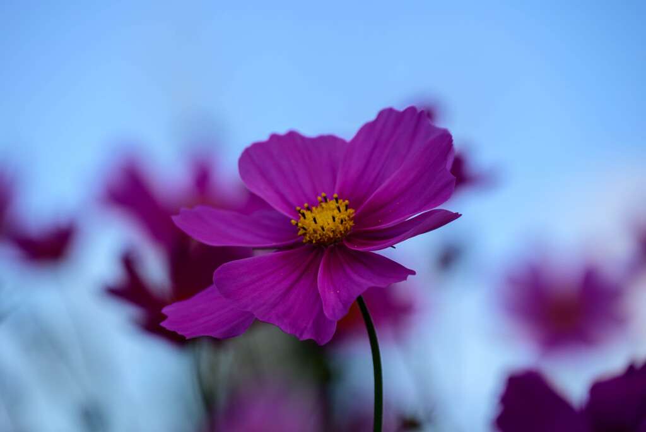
please estimate depth for the magenta cosmos flower at (320, 226)
Reply in plain English. -> I'd say 20 cm.
how long the magenta cosmos flower at (320, 226) is? Reply in plain English. -> It comes to about 8 cm.
Quick check: how far is the flower petal at (237, 227) from the flower disc florets at (325, 221)? Reply in plain English. -> That's roughly 2 cm.
How much distance separates the camera from the flower petal at (237, 227)? Reply in plain English. -> Around 21 cm.
